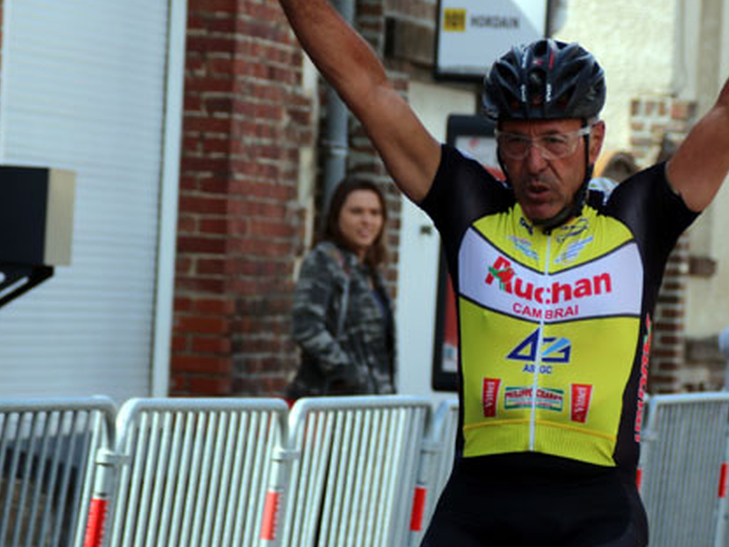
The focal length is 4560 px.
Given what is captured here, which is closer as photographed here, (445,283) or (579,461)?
(579,461)

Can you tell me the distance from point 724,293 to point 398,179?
2988 centimetres

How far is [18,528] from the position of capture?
11979mm

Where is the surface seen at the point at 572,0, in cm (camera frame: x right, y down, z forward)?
(169, -222, 3711)

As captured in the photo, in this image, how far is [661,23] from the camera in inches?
1445

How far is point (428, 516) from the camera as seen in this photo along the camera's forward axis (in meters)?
15.7

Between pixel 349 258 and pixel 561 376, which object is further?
pixel 349 258

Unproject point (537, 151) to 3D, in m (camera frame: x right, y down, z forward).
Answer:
(0.36, -0.25, 9.53)

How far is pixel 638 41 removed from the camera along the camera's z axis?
3679 centimetres

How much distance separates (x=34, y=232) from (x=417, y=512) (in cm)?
201

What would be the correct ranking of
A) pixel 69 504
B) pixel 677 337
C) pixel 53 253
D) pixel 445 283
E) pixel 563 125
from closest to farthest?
1. pixel 563 125
2. pixel 69 504
3. pixel 53 253
4. pixel 445 283
5. pixel 677 337

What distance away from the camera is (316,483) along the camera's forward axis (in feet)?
47.7

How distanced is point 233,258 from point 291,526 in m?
7.16

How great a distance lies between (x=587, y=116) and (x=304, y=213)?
13454 millimetres

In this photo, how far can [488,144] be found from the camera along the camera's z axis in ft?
71.5

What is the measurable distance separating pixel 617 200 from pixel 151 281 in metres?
11.8

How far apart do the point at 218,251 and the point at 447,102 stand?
27.9 ft

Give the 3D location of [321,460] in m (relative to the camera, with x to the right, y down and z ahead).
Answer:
(-0.14, 0.60, 14.58)

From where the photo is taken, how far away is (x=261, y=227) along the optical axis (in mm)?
22012

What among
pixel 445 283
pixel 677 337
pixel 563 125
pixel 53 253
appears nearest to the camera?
pixel 563 125

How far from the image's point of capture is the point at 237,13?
2135 centimetres

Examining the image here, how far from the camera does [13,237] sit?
669 inches

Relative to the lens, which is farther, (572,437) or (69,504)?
(69,504)
